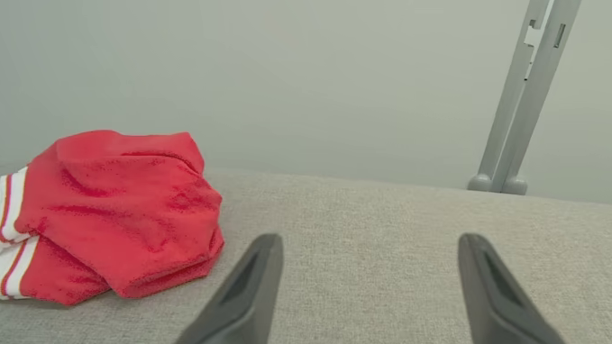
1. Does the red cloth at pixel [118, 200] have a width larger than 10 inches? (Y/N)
N
